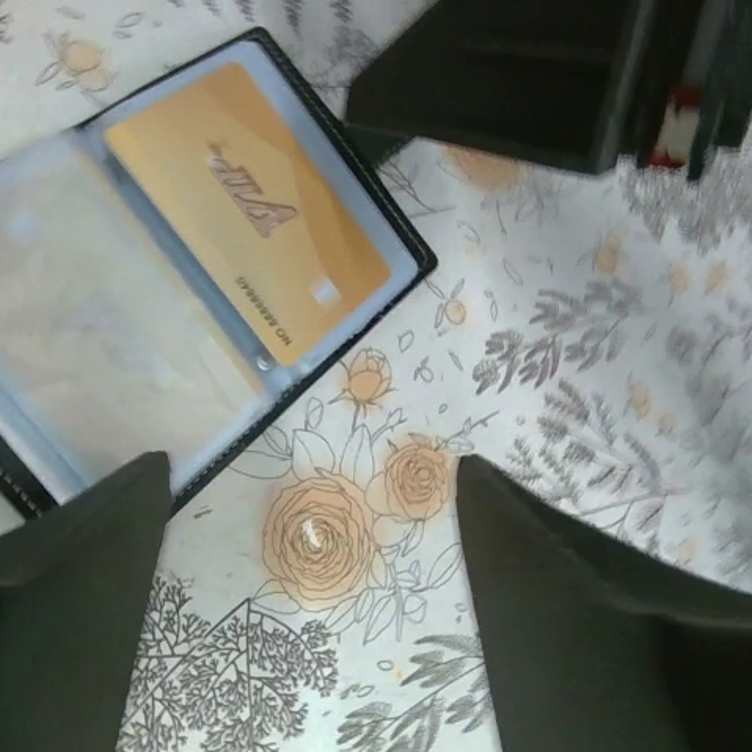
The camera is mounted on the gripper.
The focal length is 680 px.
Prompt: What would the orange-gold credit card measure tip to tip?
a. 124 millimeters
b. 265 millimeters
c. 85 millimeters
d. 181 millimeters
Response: c

